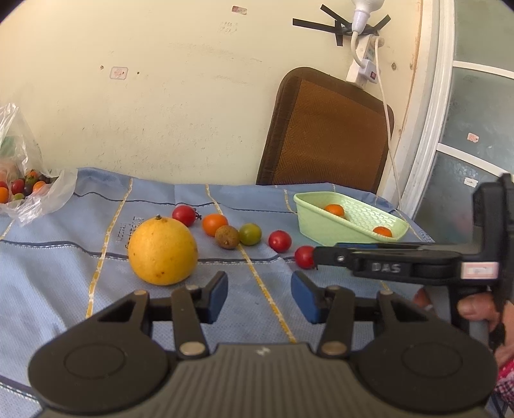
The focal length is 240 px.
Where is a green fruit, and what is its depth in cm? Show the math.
Pixel: (250, 234)
Edges: (250, 223), (250, 245)
Size in the image = 245 − 223 = 22 px
True size ≈ 2.7 cm
Distance from the camera = focal length × true size ÷ size in the image = 240 × 2.7 ÷ 22 = 29.5 cm
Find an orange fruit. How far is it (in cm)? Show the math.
Pixel: (213, 221)
Edges: (204, 230), (222, 215)
Size in the image = √((222 − 204)² + (230 − 215)²) = 23 px
True size ≈ 3.1 cm
Distance from the camera = focal length × true size ÷ size in the image = 240 × 3.1 ÷ 23 = 32.3 cm
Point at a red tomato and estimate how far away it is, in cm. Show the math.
Pixel: (279, 240)
Edges: (271, 233), (288, 249)
Size in the image = √((288 − 271)² + (249 − 233)²) = 23 px
True size ≈ 2.9 cm
Distance from the camera = focal length × true size ÷ size in the image = 240 × 2.9 ÷ 23 = 30.3 cm
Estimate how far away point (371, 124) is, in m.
0.55
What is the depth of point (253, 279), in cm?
23.9
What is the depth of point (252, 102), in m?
0.45
